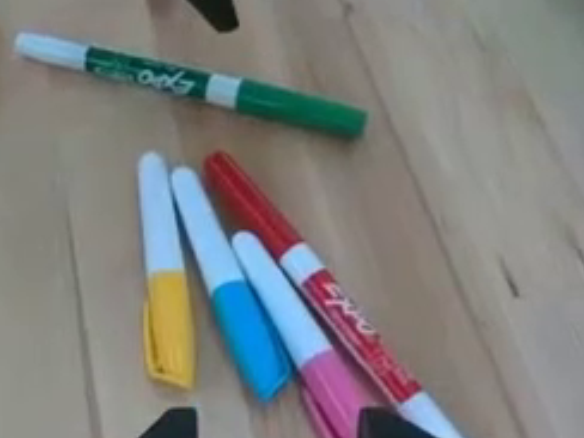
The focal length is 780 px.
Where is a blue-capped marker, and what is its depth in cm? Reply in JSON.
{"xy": [252, 336], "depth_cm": 23.4}
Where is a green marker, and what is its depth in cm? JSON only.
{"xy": [262, 101], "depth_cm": 27.8}
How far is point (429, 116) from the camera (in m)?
0.28
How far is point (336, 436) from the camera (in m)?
0.23
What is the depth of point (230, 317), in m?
0.24
